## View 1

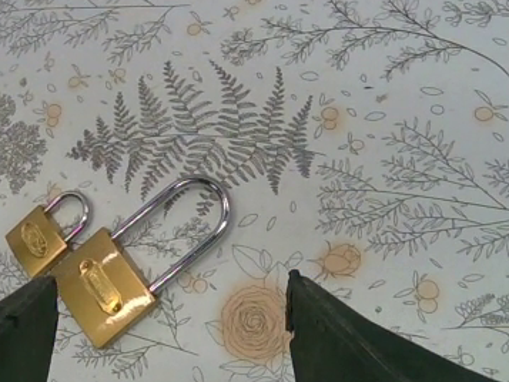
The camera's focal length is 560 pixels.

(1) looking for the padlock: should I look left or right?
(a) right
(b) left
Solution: b
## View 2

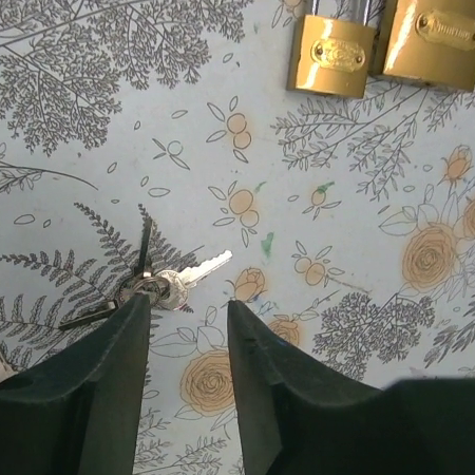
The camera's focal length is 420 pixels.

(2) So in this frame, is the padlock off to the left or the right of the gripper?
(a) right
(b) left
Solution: a
